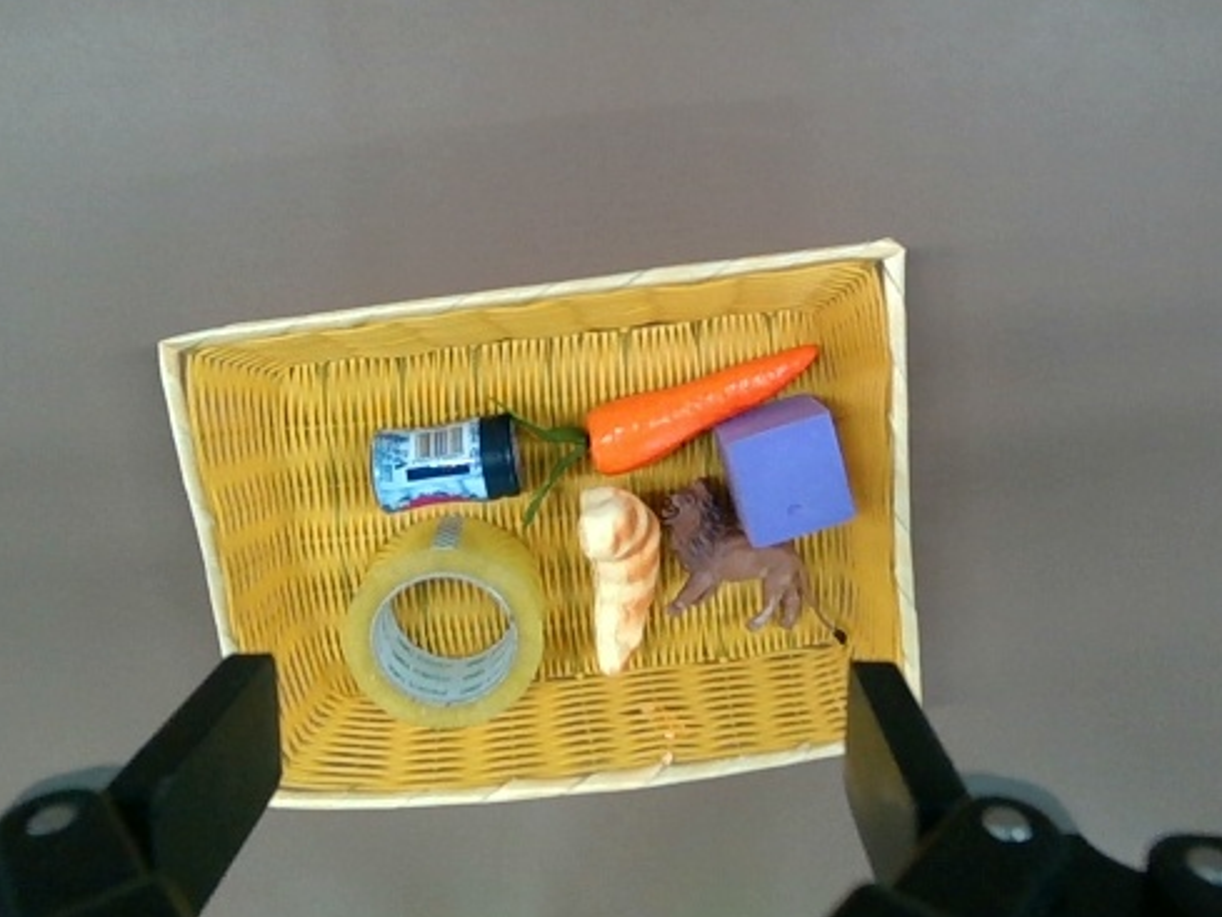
Within the frame, could more equal-width items be lined up side by side to the left of the tape than to its right?

no

If the yellow basket located at (276, 403) were laid flat and centered on top of the tape, would it overhang the edges?

yes

Which of the tape or the yellow basket located at (276, 403) would need the larger backdrop to be photographed in full?

the yellow basket

Sweeping sideways from the photo's centre, which direction gets you to the edge without ever passing the yellow basket located at (276, 403), right or left?

right

